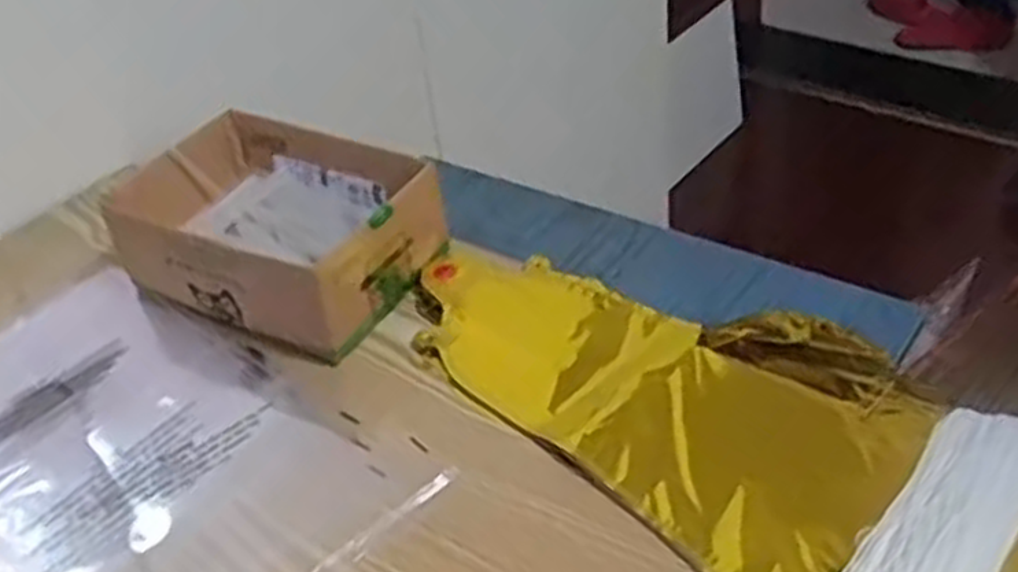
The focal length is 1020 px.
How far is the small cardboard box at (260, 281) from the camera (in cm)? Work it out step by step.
Endpoints: (114, 189), (410, 287)
Physical span ~ 19.8 cm
Apparent span = sqrt((410 - 114)**2 + (287 - 189)**2) = 312 px
Depth = focal length * physical span / apparent span = 1020 * 19.8 / 312 = 64.7 cm
